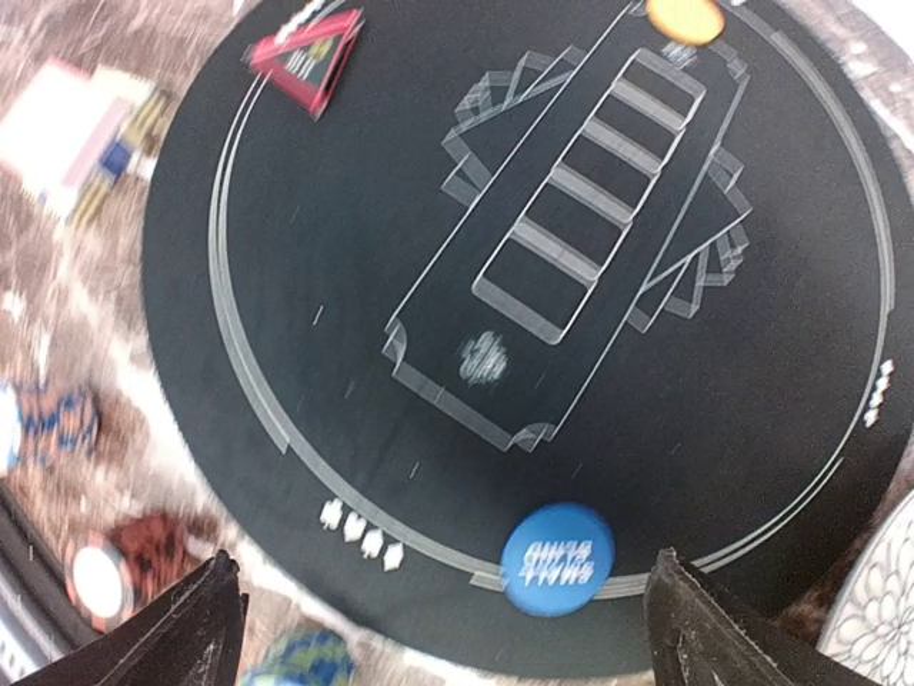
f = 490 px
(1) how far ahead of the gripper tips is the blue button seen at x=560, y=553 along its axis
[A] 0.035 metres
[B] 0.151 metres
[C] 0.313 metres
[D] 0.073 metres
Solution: D
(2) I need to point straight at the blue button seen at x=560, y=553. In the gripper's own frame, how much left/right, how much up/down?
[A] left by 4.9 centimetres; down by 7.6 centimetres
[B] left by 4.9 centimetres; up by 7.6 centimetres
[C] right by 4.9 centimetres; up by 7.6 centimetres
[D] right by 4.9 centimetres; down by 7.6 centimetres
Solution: D
